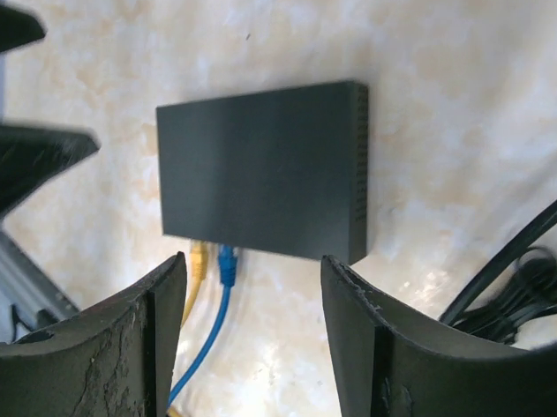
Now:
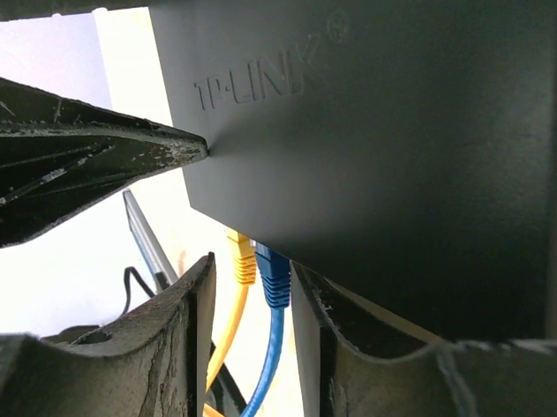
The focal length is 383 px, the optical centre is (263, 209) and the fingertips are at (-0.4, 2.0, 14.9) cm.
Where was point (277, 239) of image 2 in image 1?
[246, 241]
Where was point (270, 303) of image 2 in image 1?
[225, 285]
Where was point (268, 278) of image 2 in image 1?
[227, 269]
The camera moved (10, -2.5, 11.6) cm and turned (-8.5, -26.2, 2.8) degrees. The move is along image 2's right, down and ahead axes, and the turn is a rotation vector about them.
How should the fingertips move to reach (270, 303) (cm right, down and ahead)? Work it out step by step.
Match in image 1: (225, 285)
Lens distortion: small
Corrected for the turn = (225, 285) rotated by (8.5, 26.2, -2.8) degrees = (408, 227)
Disparity in x = 408 - 270 = 138 px
Pixels from centre = 408 - 263 = 145 px
Depth = (focal length * move right - pixels from centre * move ahead) / disparity = (383 * 10 - 145 * 11.6) / 138 = (3830 - 1682) / 138 = 2148 / 138 = 15.6 cm
Right of the camera = (x - centre x) * depth / focal length = (270 - 263) * 15.6 / 383 = 0.3 cm
Down from the camera = (y - centre y) * depth / focal length = (303 - 209) * 15.6 / 383 = 3.8 cm
From the fingertips = (right, down, depth) - fingertips = (0.3, 3.8, 15.6) - (-0.4, 2.0, 14.9) = (0.7, 1.8, 0.7) cm
Would the fingertips close on that exact spot? maybe
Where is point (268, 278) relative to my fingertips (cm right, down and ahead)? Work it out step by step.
Match in image 1: (227, 269)
Lens distortion: small
Corrected for the turn = (227, 269) rotated by (8.5, 26.2, -2.8) degrees = (410, 210)
Disparity in x = 410 - 268 = 142 px
Pixels from centre = 410 - 263 = 147 px
Depth = (focal length * move right - pixels from centre * move ahead) / disparity = (383 * 10 - 147 * 11.6) / 142 = (3830 - 1705.2) / 142 = 2124.8 / 142 = 15.0 cm
Right of the camera = (x - centre x) * depth / focal length = (268 - 263) * 15.0 / 383 = 0.2 cm
Down from the camera = (y - centre y) * depth / focal length = (278 - 209) * 15.0 / 383 = 2.7 cm
From the fingertips = (right, down, depth) - fingertips = (0.2, 2.7, 15.0) - (-0.4, 2.0, 14.9) = (0.6, 0.7, 0.1) cm
Would the fingertips close on that exact spot? yes
